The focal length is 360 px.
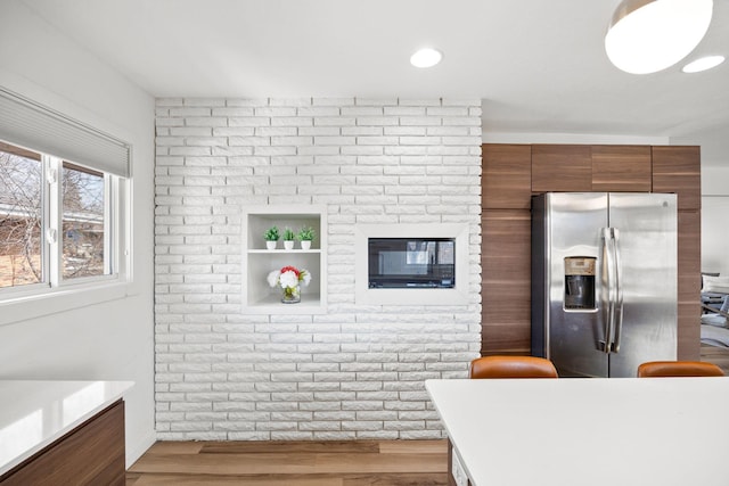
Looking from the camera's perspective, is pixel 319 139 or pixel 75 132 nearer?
pixel 75 132

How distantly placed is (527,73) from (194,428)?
10.3 ft

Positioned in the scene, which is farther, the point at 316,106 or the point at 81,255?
the point at 316,106

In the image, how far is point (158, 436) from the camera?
2.46 meters

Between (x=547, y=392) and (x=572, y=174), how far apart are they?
2.17 meters

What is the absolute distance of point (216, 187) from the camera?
8.11 feet

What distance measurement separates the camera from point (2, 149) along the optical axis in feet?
4.97

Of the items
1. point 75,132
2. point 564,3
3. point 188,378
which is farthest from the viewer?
point 188,378

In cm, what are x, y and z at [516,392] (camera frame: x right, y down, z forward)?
(57, 56, 134)

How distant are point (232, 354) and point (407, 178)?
1.72 metres

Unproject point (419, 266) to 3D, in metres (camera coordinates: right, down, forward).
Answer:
(0.39, 0.17, 2.52)

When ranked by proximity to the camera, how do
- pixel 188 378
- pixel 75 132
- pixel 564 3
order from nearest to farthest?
pixel 564 3, pixel 75 132, pixel 188 378

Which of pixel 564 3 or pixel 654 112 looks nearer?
pixel 564 3

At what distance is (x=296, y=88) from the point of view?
233 cm

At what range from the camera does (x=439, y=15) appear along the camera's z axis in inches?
62.4

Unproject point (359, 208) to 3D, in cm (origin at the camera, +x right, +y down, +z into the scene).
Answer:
(-4, -24, 248)

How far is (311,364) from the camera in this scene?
2.49 metres

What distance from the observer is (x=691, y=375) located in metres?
1.62

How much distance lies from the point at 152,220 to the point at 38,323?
39.6 inches

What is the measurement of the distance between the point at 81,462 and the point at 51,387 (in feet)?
1.29

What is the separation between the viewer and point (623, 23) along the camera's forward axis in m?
0.86

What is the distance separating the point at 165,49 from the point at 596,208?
9.66 feet

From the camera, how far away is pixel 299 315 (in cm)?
249
